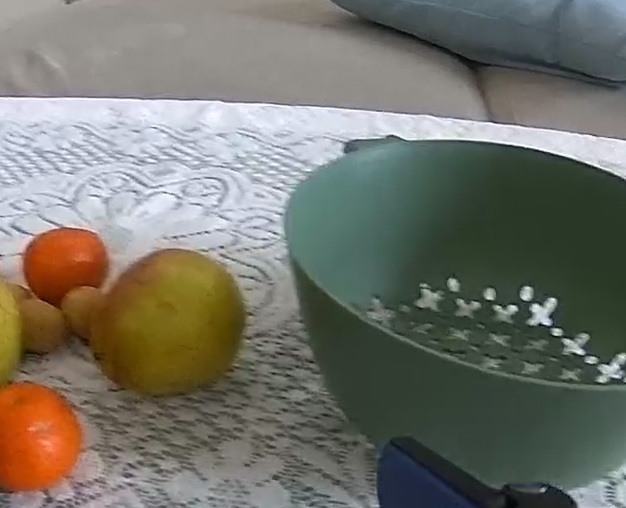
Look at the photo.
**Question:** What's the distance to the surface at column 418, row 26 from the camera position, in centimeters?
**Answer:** About 85.5 cm

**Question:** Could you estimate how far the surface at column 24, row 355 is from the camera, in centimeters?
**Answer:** About 32.1 cm

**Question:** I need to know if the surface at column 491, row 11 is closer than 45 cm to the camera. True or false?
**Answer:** False

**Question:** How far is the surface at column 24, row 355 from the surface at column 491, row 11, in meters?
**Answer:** About 0.680 m

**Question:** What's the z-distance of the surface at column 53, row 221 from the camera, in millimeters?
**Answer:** About 440 mm

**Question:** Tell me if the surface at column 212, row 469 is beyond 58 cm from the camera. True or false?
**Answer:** False

